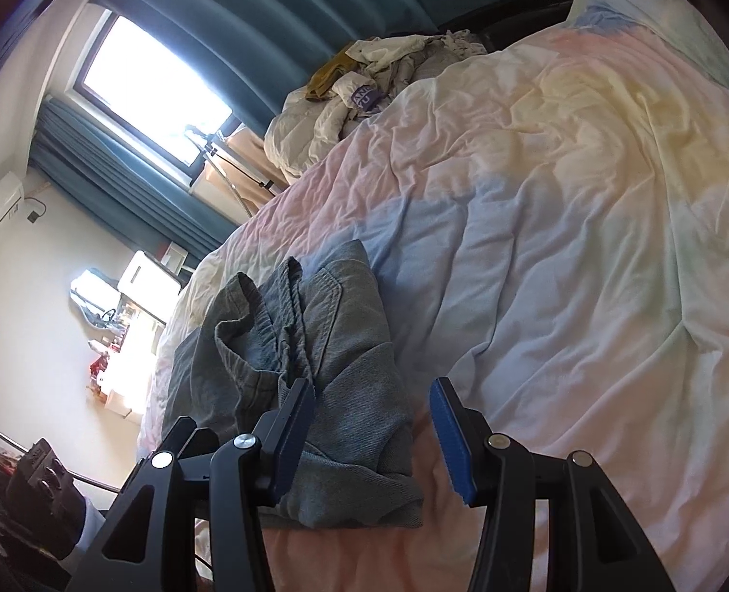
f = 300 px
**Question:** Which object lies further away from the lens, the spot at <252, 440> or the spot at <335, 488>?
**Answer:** spot at <335, 488>

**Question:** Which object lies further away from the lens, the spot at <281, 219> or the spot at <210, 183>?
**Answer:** spot at <210, 183>

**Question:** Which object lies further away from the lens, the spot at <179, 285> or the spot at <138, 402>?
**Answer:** spot at <179, 285>

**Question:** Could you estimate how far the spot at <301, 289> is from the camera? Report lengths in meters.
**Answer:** 0.290

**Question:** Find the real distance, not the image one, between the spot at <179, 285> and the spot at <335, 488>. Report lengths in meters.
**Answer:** 1.720

